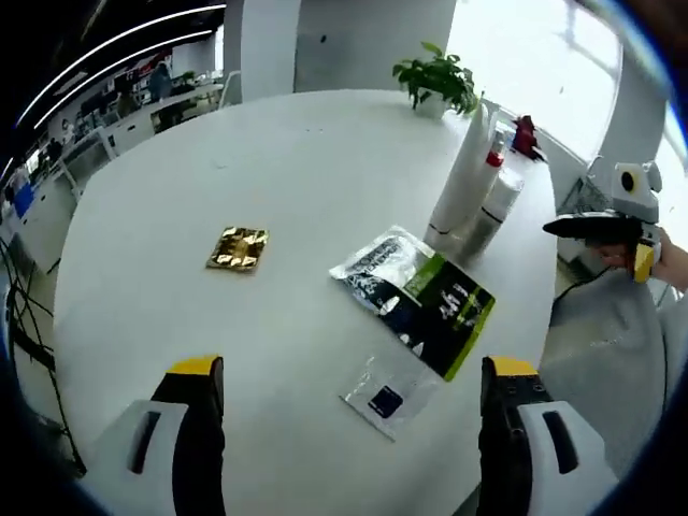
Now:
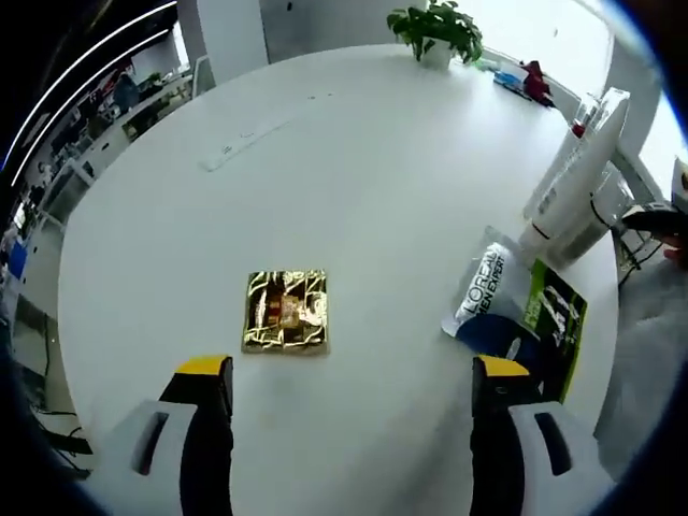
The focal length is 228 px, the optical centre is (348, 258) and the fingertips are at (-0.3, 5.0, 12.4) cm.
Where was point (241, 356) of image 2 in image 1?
[203, 269]
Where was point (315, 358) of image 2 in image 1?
[247, 274]
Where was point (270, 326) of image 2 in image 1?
[226, 254]
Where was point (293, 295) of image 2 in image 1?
[246, 241]
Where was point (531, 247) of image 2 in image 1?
[430, 242]
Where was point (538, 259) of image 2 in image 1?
[437, 253]
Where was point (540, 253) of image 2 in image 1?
[441, 249]
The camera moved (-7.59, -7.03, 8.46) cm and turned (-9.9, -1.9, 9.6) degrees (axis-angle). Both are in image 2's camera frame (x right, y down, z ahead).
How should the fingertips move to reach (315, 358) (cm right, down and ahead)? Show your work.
Same point in image 1: (247, 274)
Lens distortion: small
With the camera's turn undone = (247, 274) rotated by (9.9, 1.9, -9.6) degrees = (257, 250)
Parallax in y = 250 - 358 = -108 px
Pixels from centre = 250 - 258 = -8 px
Depth = (focal length * move down - pixels from centre * move ahead) / parallax = (228 * (-7.03) - (-8) * 8.46) / (-108) = (-1602.84 - (-67.68)) / (-108) = -1535.16 / (-108) = 14.2 cm
Right of the camera ≈ -2.3 cm
Down from the camera ≈ 6.8 cm
Offset = (right, down, depth) - fingertips = (-2.3, 6.8, 14.2) - (-0.3, 5.0, 12.4) = (-2.0, 1.8, 1.8) cm
Between the fingers? no
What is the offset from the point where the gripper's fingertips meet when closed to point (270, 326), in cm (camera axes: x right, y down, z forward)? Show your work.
Same point in image 1: (226, 254)
Lens distortion: small
With the camera's turn undone = (226, 254) rotated by (9.9, 1.9, -9.6) degrees = (232, 235)
Parallax in y = 235 - 326 = -91 px
Pixels from centre = 235 - 258 = -23 px
Depth = (focal length * move down - pixels from centre * move ahead) / parallax = (228 * (-7.03) - (-23) * 8.46) / (-91) = (-1602.84 - (-194.58)) / (-91) = -1408.26 / (-91) = 15.5 cm
Right of the camera ≈ -5.7 cm
Down from the camera ≈ 5.0 cm
Offset = (right, down, depth) - fingertips = (-5.7, 5.0, 15.5) - (-0.3, 5.0, 12.4) = (-5.4, 0.0, 3.1) cm
Between the fingers? no
